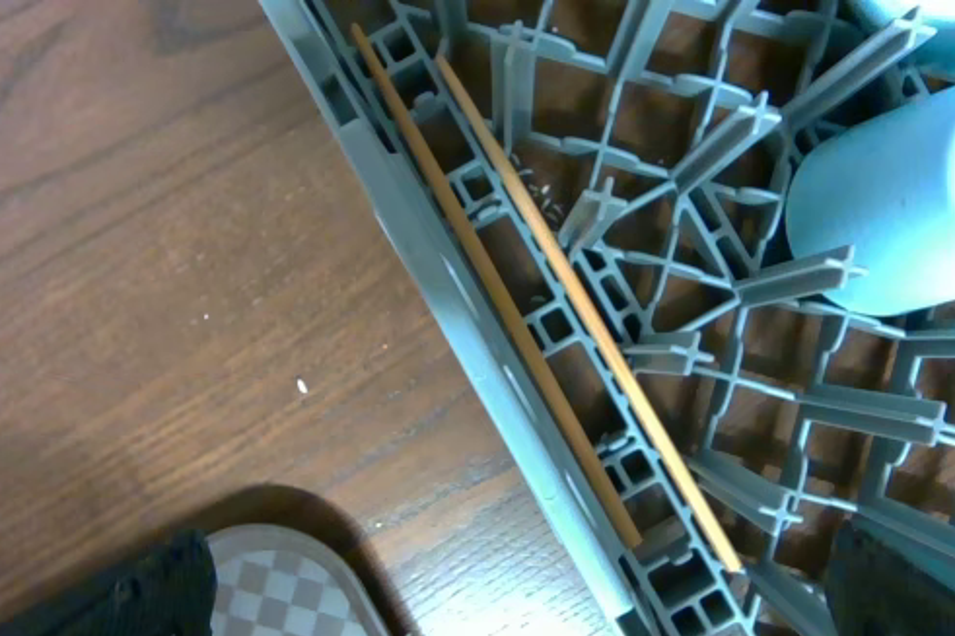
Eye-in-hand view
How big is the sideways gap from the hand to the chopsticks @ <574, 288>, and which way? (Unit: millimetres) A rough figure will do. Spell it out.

Twenty-six millimetres right

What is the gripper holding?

Nothing

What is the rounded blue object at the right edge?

Cup

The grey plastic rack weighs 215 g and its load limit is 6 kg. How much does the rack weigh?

The rack weighs 215 g.

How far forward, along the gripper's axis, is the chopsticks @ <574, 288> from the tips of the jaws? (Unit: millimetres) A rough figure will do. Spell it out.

One hundred sixty-nine millimetres

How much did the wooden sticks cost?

Can't tell from the photo

